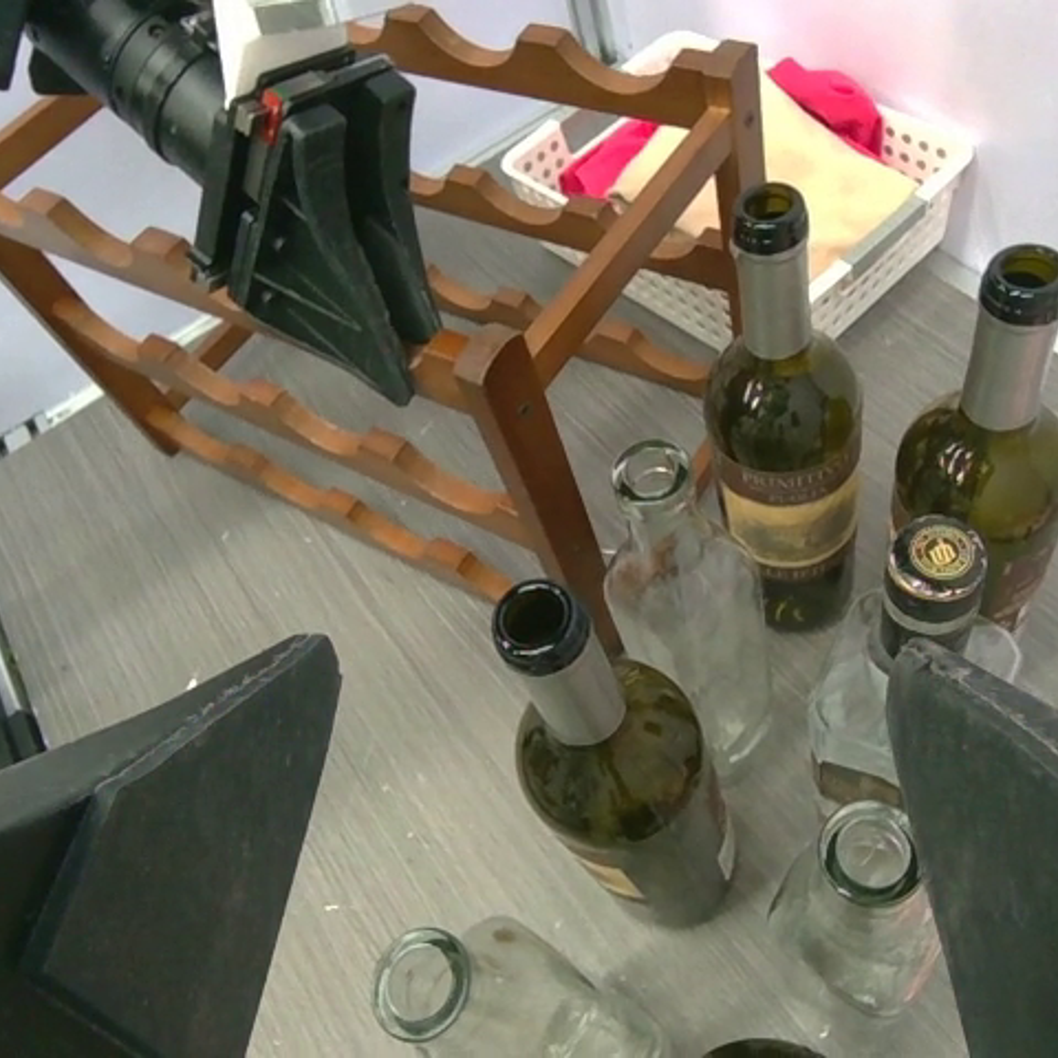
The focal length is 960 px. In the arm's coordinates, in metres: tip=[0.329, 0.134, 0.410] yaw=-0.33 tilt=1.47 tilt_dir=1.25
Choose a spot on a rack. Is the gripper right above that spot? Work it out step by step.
Rack: at (488, 369)
Spot straight below the gripper: (725, 1021)
Gap right in the image ≈ -0.066 m
Gap up in the image ≈ 0.194 m
Image right, in the arm's axes = (cos(yaw), sin(yaw)) = (cos(-0.33), sin(-0.33)) = (0.946, -0.324)
Image up, in the arm's axes = (-sin(yaw), cos(yaw)) = (0.324, 0.946)
Move = gap right × image right + gap up × image up = -0.066 × (0.946, -0.324) + 0.194 × (0.324, 0.946) = (0.000, 0.205) m
New position = tip + move = (0.329, 0.134) + (0.000, 0.205) = (0.329, 0.339) m
Distance to move = √(0.000² + 0.205²) = 0.205 m
Lined up (within 0.02 m)? 0.205 ≥ 0.02, so no
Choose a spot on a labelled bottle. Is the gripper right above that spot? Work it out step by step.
Labelled bottle: at (988, 452)
Spot straight below the gripper: (725, 1021)
Gap right in the image ≈ 0.125 m
Gap up in the image ≈ 0.171 m
Image right, in the arm's axes = (cos(yaw), sin(yaw)) = (cos(-0.33), sin(-0.33)) = (0.946, -0.324)
Image up, in the arm's axes = (-sin(yaw), cos(yaw)) = (0.324, 0.946)
Move = gap right × image right + gap up × image up = 0.125 × (0.946, -0.324) + 0.171 × (0.324, 0.946) = (0.174, 0.121) m
New position = tip + move = (0.329, 0.134) + (0.174, 0.121) = (0.503, 0.255) m
Distance to move = √(0.174² + 0.121²) = 0.212 m
Lined up (within 0.02 m)? 0.212 ≥ 0.02, so no
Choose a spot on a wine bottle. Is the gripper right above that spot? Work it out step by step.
Wine bottle: at (781, 386)
Spot straight below the gripper: (725, 1021)
Gap right in the image ≈ 0.048 m
Gap up in the image ≈ 0.223 m
Image right, in the arm's axes = (cos(yaw), sin(yaw)) = (cos(-0.33), sin(-0.33)) = (0.946, -0.324)
Image up, in the arm's axes = (-sin(yaw), cos(yaw)) = (0.324, 0.946)
Move = gap right × image right + gap up × image up = 0.048 × (0.946, -0.324) + 0.223 × (0.324, 0.946) = (0.118, 0.195) m
New position = tip + move = (0.329, 0.134) + (0.118, 0.195) = (0.447, 0.329) m
Distance to move = √(0.118² + 0.195²) = 0.228 m
Lined up (within 0.02 m)? 0.228 ≥ 0.02, so no
